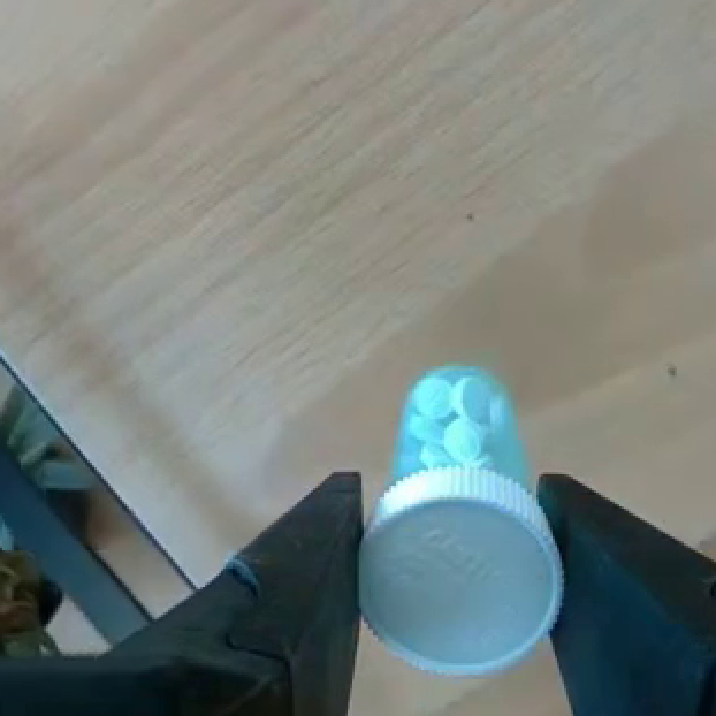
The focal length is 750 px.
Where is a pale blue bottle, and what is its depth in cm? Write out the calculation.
Location: (454, 514)
Endpoints: (371, 520), (546, 520)
Size in pixels = 546 - 371 = 175 px
Real size ≈ 2.1 cm
Depth = focal length · real size / size in pixels = 750 · 2.1 / 175 = 9.0 cm
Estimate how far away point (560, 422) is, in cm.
16.4
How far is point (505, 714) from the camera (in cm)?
34.2
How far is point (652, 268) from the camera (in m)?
0.155
